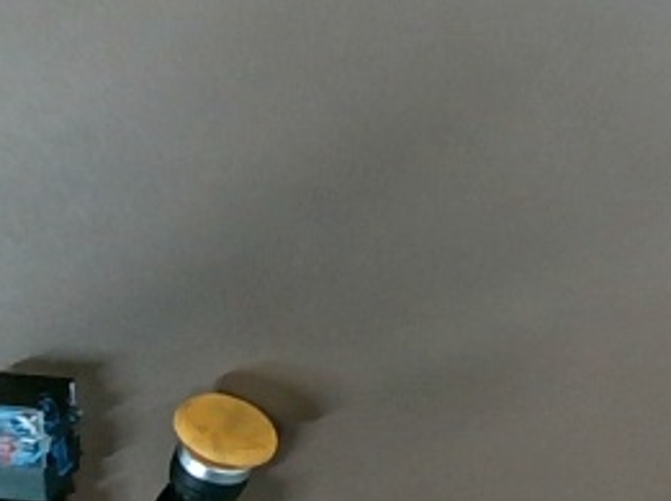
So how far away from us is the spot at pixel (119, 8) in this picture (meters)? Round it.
From the lens, the spot at pixel (119, 8) is about 0.34 meters away.
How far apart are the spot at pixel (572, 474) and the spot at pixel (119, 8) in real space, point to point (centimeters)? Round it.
The direct distance between the spot at pixel (572, 474) and the spot at pixel (119, 8) works out to 23 centimeters.
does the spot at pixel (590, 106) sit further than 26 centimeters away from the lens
yes
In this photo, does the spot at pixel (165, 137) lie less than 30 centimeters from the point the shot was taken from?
no
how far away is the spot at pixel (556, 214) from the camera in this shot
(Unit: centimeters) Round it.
Looking through the camera, the spot at pixel (556, 214) is about 34 centimeters away.
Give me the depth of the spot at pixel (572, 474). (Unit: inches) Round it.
From the lens, the spot at pixel (572, 474) is about 15 inches away.
